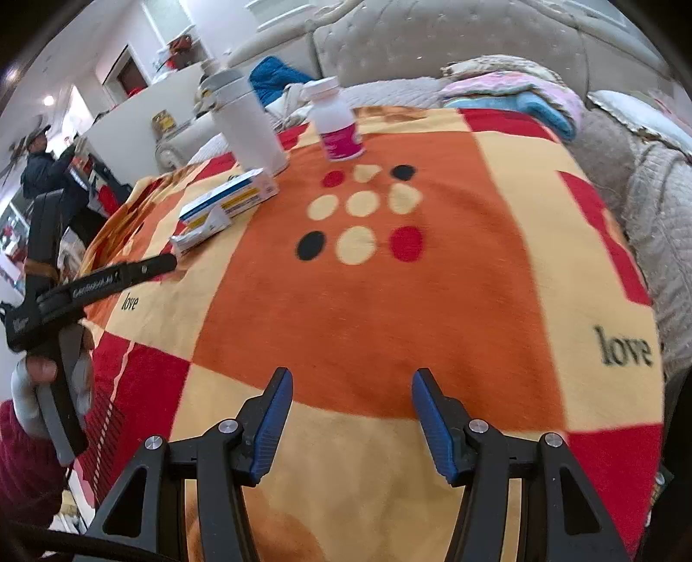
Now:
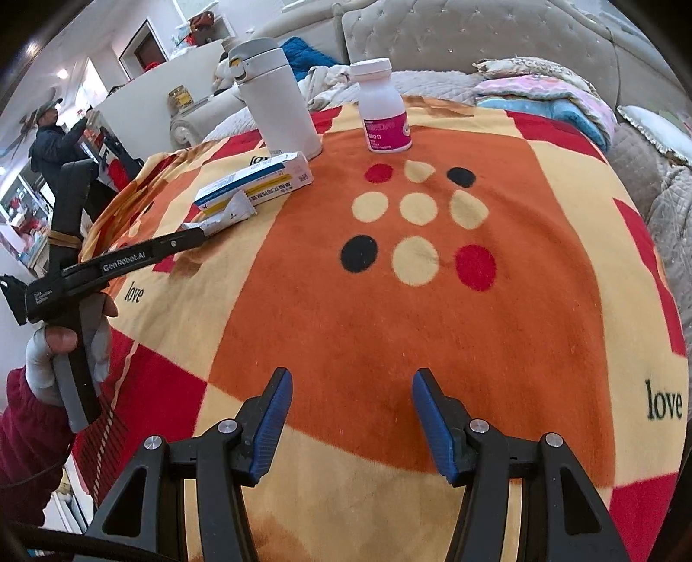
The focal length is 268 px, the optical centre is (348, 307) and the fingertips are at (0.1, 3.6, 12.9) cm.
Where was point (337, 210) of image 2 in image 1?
[295, 214]
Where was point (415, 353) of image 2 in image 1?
[351, 317]
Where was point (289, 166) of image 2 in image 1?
[256, 181]
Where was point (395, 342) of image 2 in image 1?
[336, 310]
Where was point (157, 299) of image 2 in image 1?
[150, 304]
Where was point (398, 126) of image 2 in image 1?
[349, 136]
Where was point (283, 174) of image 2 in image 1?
[251, 188]
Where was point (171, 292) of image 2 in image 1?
[162, 297]
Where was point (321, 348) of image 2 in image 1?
[279, 323]
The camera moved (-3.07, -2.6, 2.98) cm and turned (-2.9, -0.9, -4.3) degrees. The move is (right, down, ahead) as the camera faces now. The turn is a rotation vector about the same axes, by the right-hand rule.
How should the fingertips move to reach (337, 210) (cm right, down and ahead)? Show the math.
Same point in image 1: (295, 214)
Lens distortion: too large to triangulate
Depth ~ 21.6 cm
Right of the camera ~ -0.9 cm
Down from the camera ~ -8.2 cm
From the fingertips = (right, down, depth) - fingertips = (-0.9, -8.2, 21.6) - (0.1, 3.6, 12.9) = (-1.0, -11.8, 8.7) cm
Between the fingers? no
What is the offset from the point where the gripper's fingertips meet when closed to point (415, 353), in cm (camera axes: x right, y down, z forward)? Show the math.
Same point in image 1: (351, 317)
Lens distortion: small
Without the rotation = (351, 317) rotated by (2.9, 0.9, 4.3) degrees = (355, 304)
Parallax in x = 355 - 415 = -60 px
Pixels from centre = 355 - 348 = 7 px
Depth = (focal length * move right - pixels from centre * move ahead) / parallax = (268 * (-3.07) - 7 * 2.98) / (-60) = (-822.76 - 20.86) / (-60) = -843.62 / (-60) = 14.1 cm
Right of the camera ~ 3.7 cm
Down from the camera ~ 2.5 cm
From the fingertips = (right, down, depth) - fingertips = (3.7, 2.5, 14.1) - (0.1, 3.6, 12.9) = (3.6, -1.1, 1.2) cm
Between the fingers? maybe
